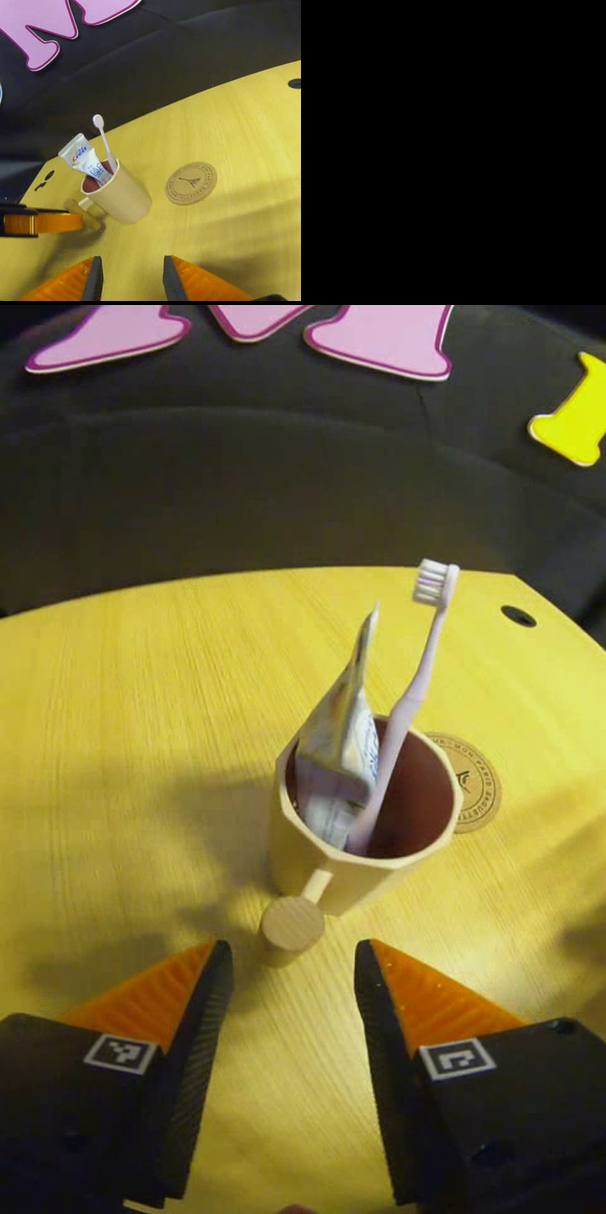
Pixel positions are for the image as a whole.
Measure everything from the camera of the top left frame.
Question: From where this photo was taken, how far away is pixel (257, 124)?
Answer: Estimated at 34.1cm.

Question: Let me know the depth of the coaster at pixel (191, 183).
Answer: 31.8cm from the camera.

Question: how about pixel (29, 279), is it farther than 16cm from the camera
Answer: yes

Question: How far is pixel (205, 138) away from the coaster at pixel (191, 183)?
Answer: They're about 12.0cm apart.

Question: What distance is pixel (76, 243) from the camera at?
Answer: About 33.4cm from the camera.

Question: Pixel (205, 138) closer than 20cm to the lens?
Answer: no

